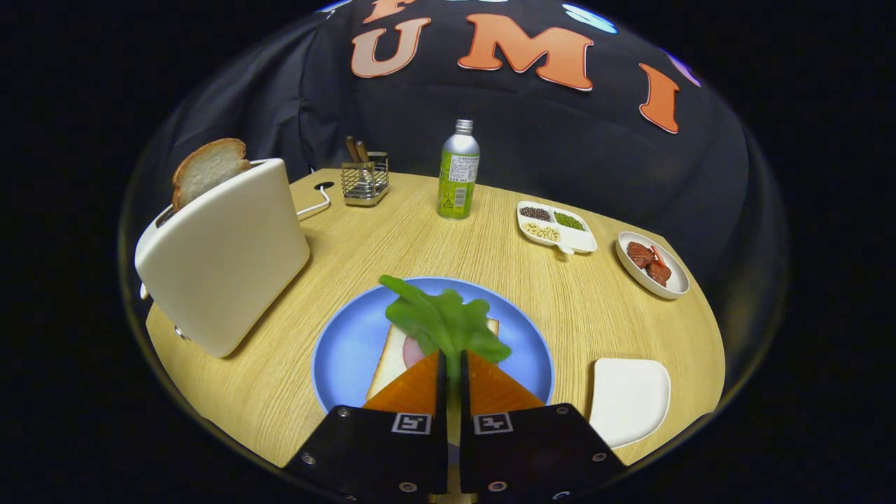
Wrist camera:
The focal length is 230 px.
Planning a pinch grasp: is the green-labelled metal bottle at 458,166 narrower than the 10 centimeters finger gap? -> Yes.
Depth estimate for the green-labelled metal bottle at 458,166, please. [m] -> Approx. 0.338 meters.
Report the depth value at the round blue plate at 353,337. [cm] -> Approx. 18.8 centimeters.
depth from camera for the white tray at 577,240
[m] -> Approx. 0.380 meters.
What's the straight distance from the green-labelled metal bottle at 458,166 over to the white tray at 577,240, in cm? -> Approx. 25.8 centimeters.
